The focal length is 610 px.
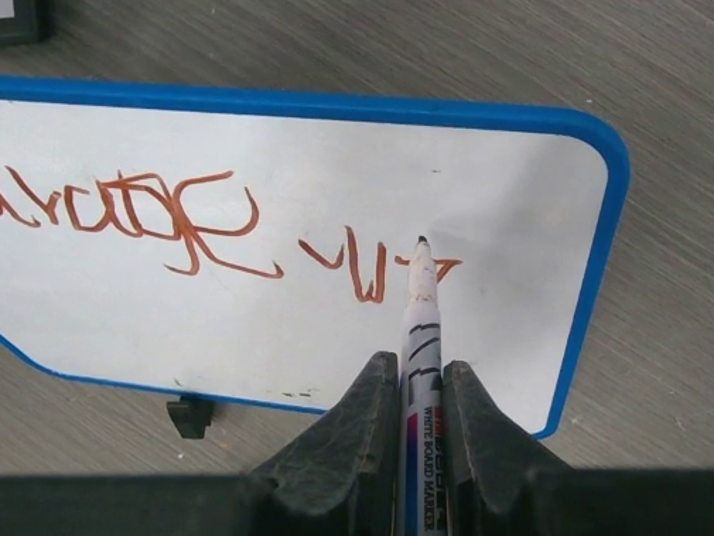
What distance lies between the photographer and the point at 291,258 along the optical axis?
222mm

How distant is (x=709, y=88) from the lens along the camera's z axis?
302mm

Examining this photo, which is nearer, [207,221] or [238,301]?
[207,221]

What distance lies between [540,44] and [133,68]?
0.771 ft

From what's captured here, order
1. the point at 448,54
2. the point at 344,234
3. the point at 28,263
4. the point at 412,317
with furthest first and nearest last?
the point at 448,54 > the point at 28,263 > the point at 344,234 > the point at 412,317

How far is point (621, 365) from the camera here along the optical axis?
1.053ft

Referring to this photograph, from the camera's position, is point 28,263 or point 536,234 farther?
point 28,263

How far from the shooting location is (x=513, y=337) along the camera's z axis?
0.710ft

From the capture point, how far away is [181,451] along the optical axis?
390mm

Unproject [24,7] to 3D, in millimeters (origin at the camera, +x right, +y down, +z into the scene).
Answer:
(-184, -145, 373)

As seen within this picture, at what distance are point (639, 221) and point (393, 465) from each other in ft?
0.85

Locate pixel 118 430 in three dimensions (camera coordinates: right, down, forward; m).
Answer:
(-0.149, 0.103, 0.400)

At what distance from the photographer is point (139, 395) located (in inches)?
15.54

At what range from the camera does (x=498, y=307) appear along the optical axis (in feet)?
0.67

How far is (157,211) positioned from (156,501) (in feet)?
0.65

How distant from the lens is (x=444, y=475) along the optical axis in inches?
4.20

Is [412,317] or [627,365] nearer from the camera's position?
[412,317]

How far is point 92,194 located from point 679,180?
275 millimetres

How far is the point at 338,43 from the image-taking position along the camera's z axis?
1.148ft

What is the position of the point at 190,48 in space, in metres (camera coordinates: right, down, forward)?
(-0.094, -0.126, 0.372)

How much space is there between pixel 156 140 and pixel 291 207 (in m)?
0.04

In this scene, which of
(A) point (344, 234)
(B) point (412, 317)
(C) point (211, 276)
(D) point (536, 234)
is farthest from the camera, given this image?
(C) point (211, 276)

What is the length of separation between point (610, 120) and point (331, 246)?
19.2cm
